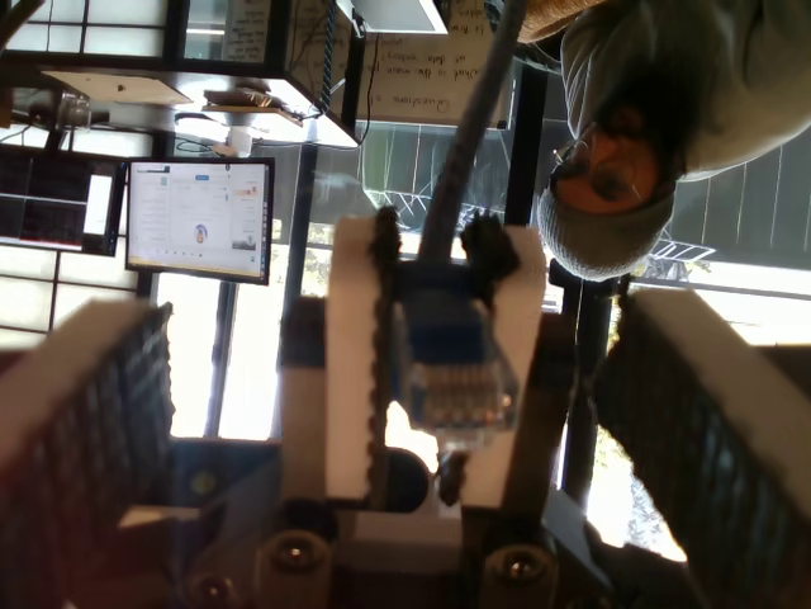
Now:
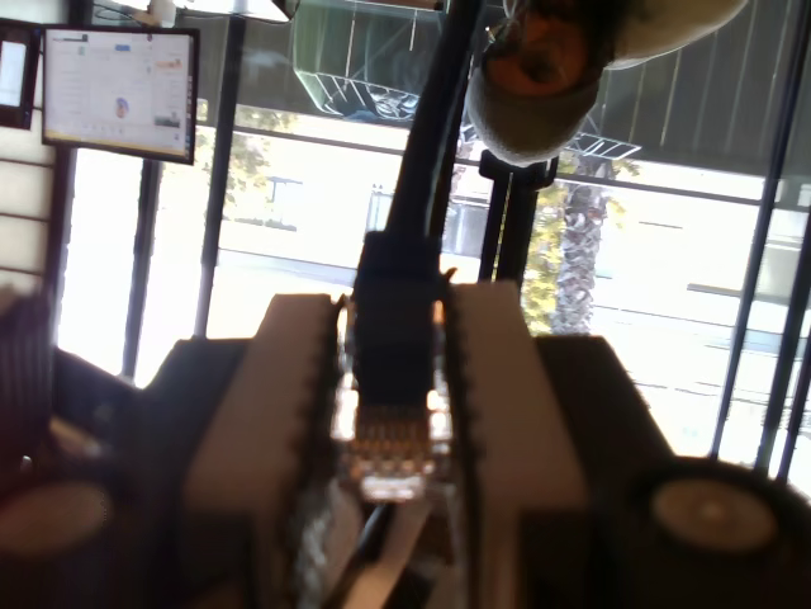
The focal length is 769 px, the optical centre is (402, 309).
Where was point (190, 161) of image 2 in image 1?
[265, 282]
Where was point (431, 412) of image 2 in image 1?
moved
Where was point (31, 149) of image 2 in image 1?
[115, 274]
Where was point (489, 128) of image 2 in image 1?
[562, 246]
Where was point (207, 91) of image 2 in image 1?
[280, 213]
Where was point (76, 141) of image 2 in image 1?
[158, 266]
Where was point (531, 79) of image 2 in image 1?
[602, 197]
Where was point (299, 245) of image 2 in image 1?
hidden
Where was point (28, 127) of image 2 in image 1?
[113, 254]
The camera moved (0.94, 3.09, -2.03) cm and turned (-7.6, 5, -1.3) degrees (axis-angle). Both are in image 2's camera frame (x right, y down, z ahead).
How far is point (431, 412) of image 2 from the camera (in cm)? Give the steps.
Same point in image 1: it moved, so can't triangulate
Depth by eye ≈ 10.0 cm
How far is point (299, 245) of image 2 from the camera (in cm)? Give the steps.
Same point in image 1: hidden, so can't triangulate
Depth by eye ≈ 321.9 cm
